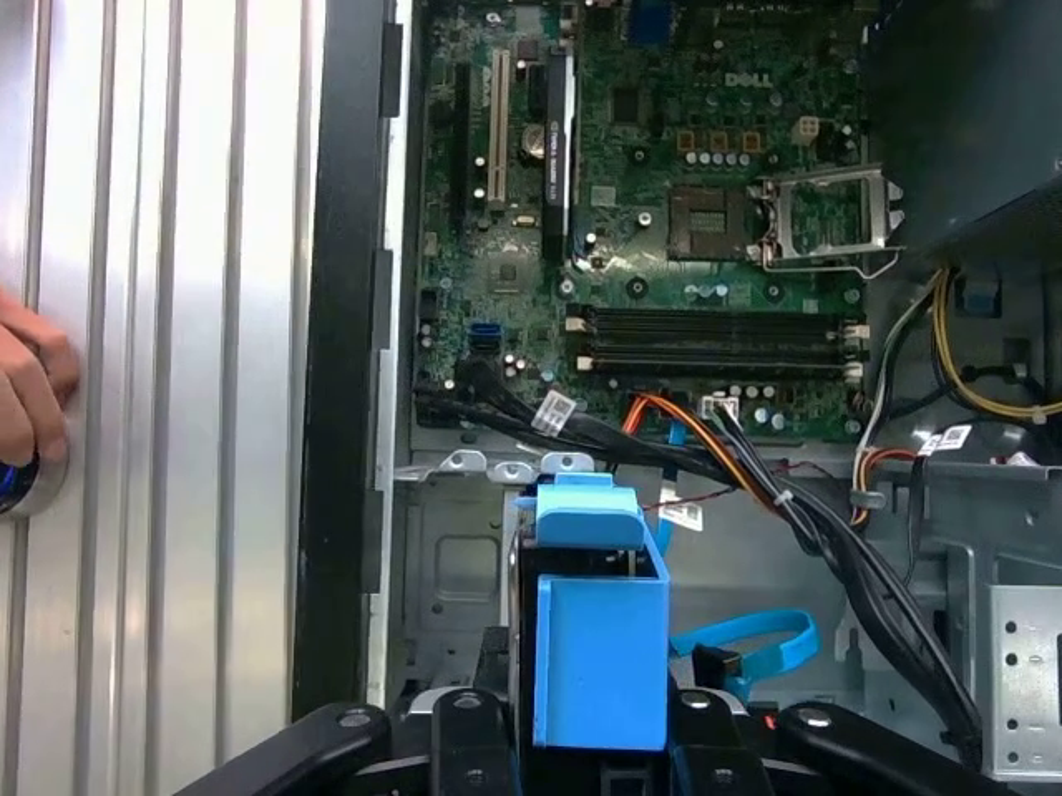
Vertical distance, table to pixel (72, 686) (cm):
0.0
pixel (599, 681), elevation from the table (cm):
26.4
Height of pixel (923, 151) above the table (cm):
5.5
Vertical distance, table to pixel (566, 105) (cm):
8.9
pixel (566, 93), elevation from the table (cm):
8.9
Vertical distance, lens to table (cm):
37.4
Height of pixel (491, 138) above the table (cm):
3.2
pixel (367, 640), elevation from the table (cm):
17.1
